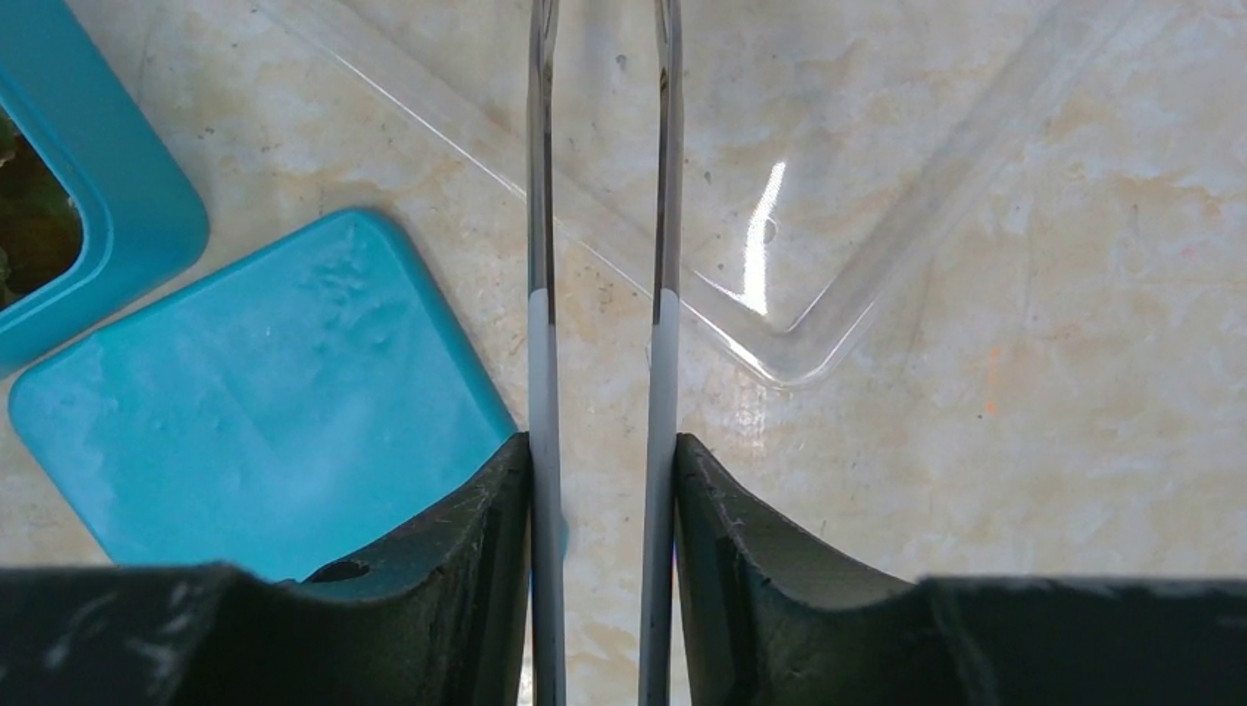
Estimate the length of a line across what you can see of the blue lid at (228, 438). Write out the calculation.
Physical size ~ 18.7 cm
Edges: (83, 518), (453, 316)
Size in pixels = sqrt((453 - 83)**2 + (518 - 316)**2) = 422 px
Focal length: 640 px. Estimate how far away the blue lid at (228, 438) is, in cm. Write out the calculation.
Depth = focal length * physical size / size in pixels = 640 * 18.7 / 422 = 28.4 cm
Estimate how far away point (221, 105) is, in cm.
24.9
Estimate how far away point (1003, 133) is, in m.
0.261
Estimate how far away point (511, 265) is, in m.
0.267
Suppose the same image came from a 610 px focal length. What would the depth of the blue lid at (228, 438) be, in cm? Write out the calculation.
Depth = focal length * physical size / size in pixels = 610 * 18.7 / 422 = 27.0 cm
